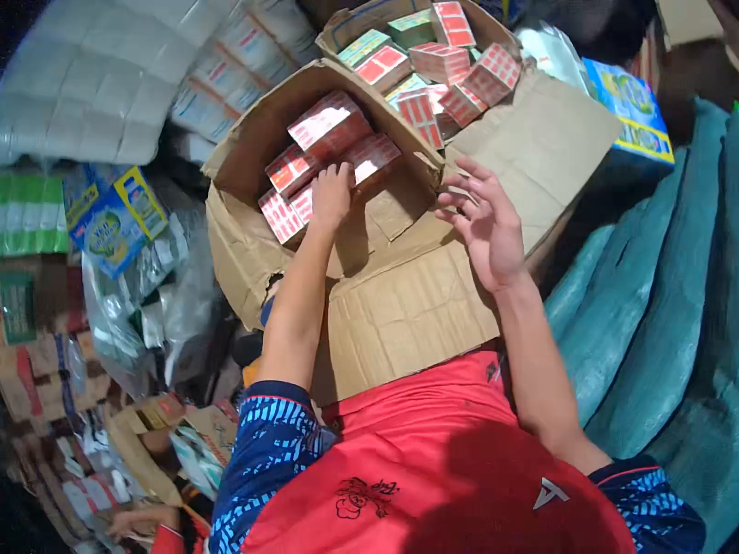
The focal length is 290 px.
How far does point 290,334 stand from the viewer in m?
0.31

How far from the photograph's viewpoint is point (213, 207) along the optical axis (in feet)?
1.66

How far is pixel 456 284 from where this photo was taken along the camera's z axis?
0.37 m

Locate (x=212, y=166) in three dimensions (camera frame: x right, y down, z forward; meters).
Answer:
(-0.318, -0.218, 0.475)

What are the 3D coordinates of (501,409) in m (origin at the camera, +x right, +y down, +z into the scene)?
(0.172, 0.176, 0.317)

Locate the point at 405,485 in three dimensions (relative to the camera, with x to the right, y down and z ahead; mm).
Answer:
(30, 196, 213)

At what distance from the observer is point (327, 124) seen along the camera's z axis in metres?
0.47

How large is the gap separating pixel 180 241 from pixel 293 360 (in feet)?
2.10

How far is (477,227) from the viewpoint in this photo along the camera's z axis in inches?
12.84

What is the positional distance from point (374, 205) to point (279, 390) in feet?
1.54

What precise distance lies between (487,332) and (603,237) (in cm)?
55.4

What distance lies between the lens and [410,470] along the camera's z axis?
0.765 feet

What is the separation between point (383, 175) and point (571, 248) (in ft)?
1.78

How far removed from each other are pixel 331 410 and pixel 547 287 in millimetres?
625

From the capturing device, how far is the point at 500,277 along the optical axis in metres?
0.28

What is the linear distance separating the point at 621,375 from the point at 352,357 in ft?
1.45

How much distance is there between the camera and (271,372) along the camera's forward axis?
300 mm

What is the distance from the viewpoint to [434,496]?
189 mm
